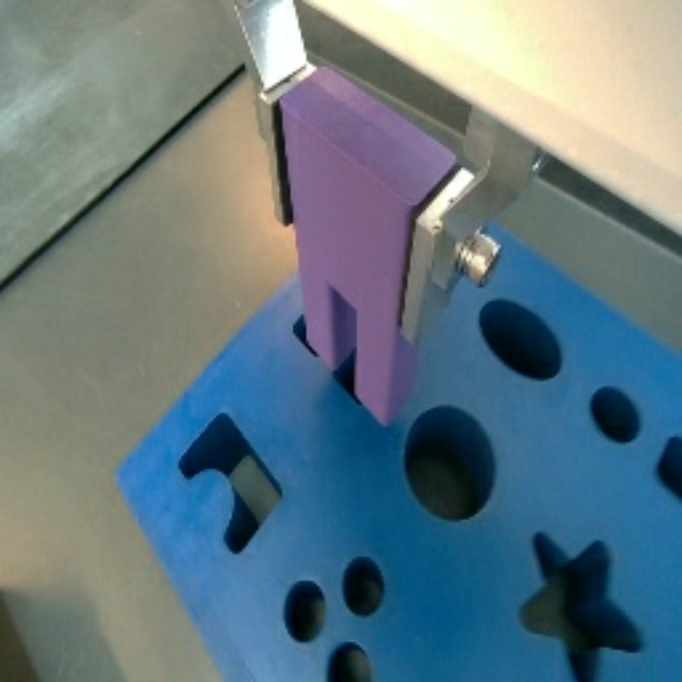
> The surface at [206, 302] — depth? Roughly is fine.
31 cm
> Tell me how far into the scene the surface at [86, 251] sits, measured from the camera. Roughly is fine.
35 cm
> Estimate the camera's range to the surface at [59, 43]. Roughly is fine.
36 cm
